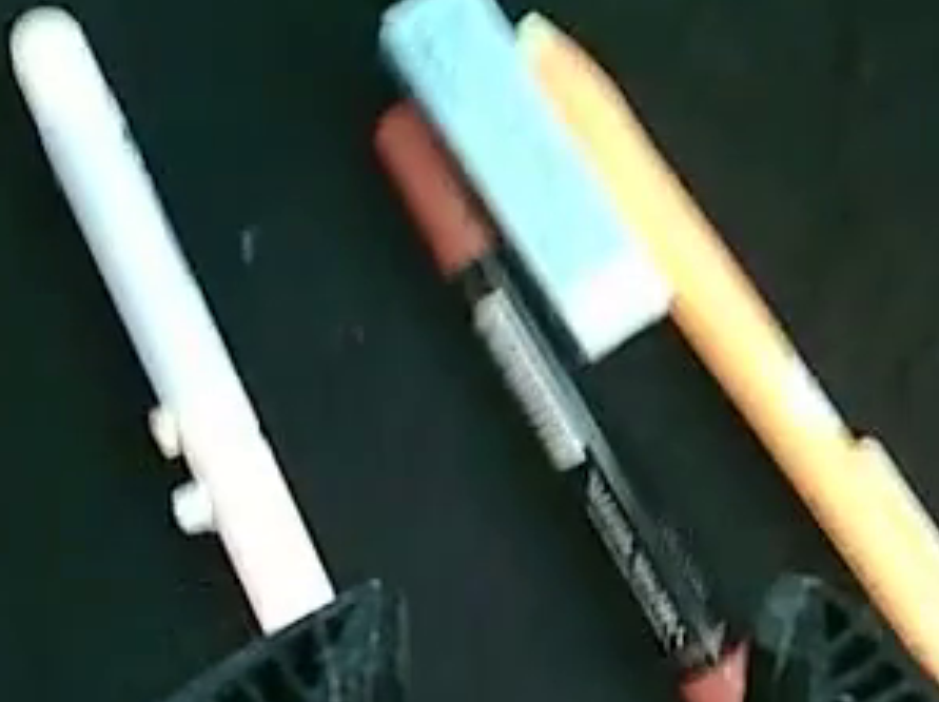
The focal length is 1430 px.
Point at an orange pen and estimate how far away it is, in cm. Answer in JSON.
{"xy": [782, 412], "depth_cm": 24.8}
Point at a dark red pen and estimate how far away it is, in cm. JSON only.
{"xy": [576, 463], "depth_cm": 24.8}
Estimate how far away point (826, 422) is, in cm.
24.8
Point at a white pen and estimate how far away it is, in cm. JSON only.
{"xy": [197, 396], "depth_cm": 23.7}
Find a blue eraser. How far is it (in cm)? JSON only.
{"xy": [526, 156], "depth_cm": 23.7}
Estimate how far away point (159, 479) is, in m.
0.246
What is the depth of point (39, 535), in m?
0.244
